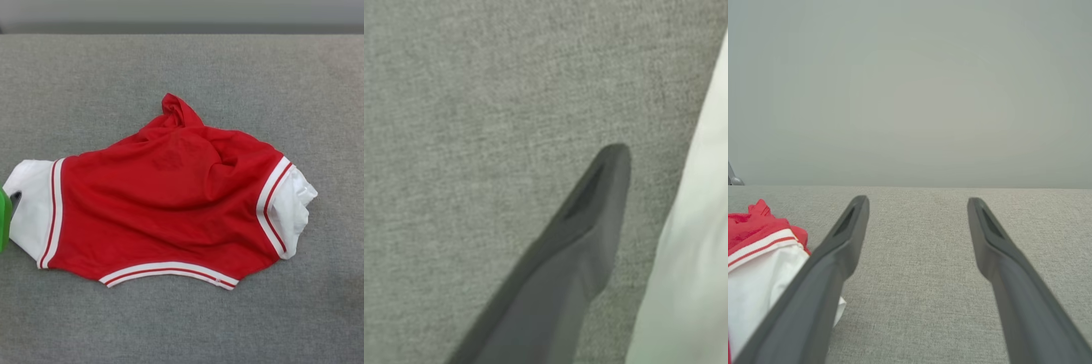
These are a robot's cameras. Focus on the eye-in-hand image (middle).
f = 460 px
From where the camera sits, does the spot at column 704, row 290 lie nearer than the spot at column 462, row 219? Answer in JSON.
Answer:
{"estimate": true}
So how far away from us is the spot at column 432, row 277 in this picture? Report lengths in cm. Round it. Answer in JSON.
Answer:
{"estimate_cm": 15}
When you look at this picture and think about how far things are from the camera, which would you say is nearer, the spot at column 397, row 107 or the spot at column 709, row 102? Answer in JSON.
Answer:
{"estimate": "spot at column 709, row 102"}
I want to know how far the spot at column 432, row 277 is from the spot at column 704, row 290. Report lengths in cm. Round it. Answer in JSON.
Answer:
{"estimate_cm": 8}
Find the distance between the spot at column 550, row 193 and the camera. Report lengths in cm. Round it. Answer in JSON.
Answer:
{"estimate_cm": 13}
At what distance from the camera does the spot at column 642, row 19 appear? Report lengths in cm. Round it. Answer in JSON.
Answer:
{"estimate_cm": 12}
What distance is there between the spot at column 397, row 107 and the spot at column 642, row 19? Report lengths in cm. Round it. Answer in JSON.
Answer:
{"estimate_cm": 8}
